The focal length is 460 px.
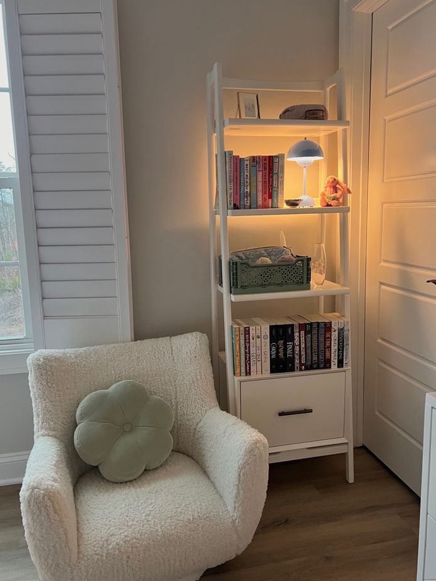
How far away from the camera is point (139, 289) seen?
85.2 inches

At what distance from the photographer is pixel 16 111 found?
1841 millimetres

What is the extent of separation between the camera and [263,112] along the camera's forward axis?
2196mm

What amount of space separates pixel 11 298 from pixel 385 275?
5.66 ft

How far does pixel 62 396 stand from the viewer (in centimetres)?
175

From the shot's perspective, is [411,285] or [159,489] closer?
[159,489]

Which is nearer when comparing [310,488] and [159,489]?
[159,489]

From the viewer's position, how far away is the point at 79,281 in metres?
1.99

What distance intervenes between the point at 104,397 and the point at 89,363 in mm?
190

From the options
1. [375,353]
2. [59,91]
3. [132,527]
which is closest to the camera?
[132,527]

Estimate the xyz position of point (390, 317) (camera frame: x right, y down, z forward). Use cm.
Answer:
(78, 12, 210)

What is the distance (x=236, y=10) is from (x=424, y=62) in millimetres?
850

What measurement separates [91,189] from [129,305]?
52cm

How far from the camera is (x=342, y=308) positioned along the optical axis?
2.20 m

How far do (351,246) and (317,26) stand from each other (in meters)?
1.04

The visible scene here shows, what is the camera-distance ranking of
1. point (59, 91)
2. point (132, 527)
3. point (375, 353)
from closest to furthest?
point (132, 527)
point (59, 91)
point (375, 353)

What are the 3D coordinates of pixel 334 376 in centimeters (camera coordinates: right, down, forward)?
(51, 38, 204)

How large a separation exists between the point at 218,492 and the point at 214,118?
1525 mm

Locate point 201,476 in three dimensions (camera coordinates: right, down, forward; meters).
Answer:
(-0.06, 0.66, 1.65)

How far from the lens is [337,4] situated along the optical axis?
2146mm

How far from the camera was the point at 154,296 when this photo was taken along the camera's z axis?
2.19m

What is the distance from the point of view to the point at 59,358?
5.94ft

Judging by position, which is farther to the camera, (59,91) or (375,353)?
(375,353)
